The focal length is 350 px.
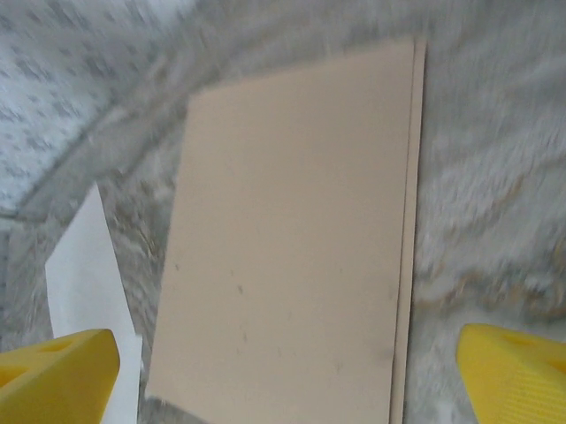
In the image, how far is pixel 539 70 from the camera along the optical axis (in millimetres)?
192

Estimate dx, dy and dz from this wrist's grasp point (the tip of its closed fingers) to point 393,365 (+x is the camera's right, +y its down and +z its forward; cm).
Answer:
(6.7, 6.0, 12.1)

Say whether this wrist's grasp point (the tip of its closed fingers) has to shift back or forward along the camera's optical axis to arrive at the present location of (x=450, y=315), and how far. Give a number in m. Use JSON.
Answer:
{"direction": "forward", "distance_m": 0.106}

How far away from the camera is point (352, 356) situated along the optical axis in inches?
9.11

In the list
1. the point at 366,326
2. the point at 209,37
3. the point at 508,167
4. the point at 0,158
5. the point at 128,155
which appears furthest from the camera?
the point at 0,158

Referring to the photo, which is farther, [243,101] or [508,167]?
[243,101]

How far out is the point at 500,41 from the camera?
0.678 feet

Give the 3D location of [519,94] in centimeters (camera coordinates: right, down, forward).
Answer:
(13.5, -6.8, 19.6)

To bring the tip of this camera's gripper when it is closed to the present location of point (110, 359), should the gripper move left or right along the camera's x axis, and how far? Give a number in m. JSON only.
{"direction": "left", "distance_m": 0.047}

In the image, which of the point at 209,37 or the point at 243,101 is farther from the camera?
the point at 209,37

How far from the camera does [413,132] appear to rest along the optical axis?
0.231 meters

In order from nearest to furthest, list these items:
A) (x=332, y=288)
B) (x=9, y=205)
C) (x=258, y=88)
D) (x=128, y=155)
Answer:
(x=332, y=288), (x=258, y=88), (x=128, y=155), (x=9, y=205)

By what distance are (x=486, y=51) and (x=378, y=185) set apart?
4.09 inches

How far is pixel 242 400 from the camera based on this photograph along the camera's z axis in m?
0.282

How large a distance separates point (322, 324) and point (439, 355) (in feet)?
0.264

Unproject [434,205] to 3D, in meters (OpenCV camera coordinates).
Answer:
(0.094, -0.004, 0.215)

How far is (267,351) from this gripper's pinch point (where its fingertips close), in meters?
0.197

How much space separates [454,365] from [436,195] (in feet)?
0.327

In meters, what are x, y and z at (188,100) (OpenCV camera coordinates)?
(-0.113, -0.133, 0.409)

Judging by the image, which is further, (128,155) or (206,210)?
(128,155)

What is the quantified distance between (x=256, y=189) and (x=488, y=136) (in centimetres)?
18.4

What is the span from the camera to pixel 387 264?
227 mm

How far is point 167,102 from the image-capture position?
1.436 feet

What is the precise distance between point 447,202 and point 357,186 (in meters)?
0.063

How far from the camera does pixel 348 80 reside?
0.270 metres

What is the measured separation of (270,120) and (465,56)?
163 mm

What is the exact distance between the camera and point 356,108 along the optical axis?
0.858 feet
